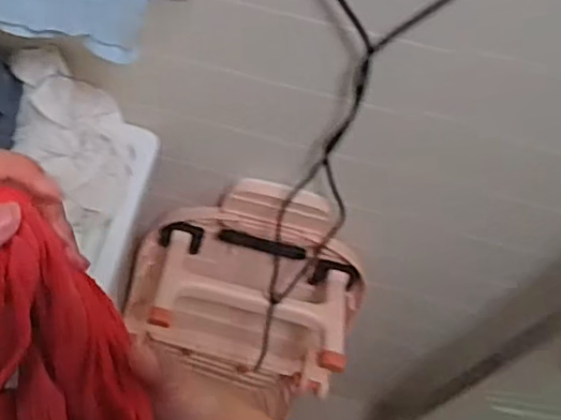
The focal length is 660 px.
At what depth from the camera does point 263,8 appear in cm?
70.3

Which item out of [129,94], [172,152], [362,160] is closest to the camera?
[129,94]

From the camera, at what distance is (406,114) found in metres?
1.136

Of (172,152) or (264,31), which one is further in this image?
(172,152)

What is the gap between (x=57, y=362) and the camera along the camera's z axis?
0.913 ft

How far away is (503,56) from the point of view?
0.975 meters

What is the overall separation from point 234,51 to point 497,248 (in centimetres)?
55.1

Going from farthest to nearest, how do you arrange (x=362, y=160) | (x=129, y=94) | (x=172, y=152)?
(x=362, y=160), (x=172, y=152), (x=129, y=94)

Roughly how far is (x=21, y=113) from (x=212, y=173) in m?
0.277

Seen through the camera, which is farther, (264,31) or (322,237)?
(322,237)

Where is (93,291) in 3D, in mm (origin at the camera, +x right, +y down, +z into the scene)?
(-92, 40, 311)

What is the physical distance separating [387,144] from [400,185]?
7.6cm

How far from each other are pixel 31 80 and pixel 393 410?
0.970 meters

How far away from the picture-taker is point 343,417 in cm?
143.8

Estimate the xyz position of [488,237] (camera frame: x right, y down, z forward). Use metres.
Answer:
(0.310, 0.045, 1.091)

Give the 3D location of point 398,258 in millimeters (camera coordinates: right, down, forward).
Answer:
(205, 91, 1253)

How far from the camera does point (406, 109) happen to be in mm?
1133

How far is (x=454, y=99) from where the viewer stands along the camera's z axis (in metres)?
1.061

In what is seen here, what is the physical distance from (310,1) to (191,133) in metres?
0.272

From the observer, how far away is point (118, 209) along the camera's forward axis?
79.3 centimetres

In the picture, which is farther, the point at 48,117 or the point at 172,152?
the point at 172,152

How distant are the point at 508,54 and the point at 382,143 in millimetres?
275

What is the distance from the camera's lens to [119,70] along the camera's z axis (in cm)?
80.3
